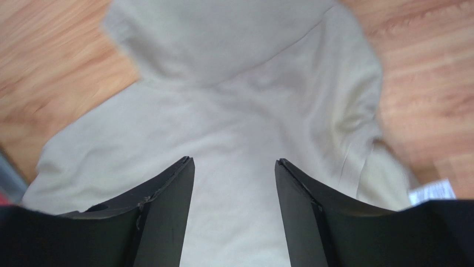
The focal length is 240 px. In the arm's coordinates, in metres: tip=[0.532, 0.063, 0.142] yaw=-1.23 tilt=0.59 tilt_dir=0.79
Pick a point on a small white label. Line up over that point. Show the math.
Small white label: at (431, 192)
Going straight down, the gripper lands at: (265, 111)
Offset right in the image ≈ 0.165 m
Offset up in the image ≈ -0.069 m
Image right, in the arm's axes = (cos(yaw), sin(yaw)) = (cos(-1.23), sin(-1.23)) = (0.334, -0.942)
Image up, in the arm's axes = (-sin(yaw), cos(yaw)) = (0.942, 0.334)
Move = offset right × image right + offset up × image up = 0.165 × (0.334, -0.942) + (-0.069) × (0.942, 0.334) = (-0.010, -0.178) m
Goal = tip + move = (0.532, 0.063) + (-0.010, -0.178) = (0.522, -0.115) m
Distance to move = √((-0.010)² + (-0.178)²) = 0.178 m
Already lined up (within 0.02 m)? 0.178 ≥ 0.02, so no
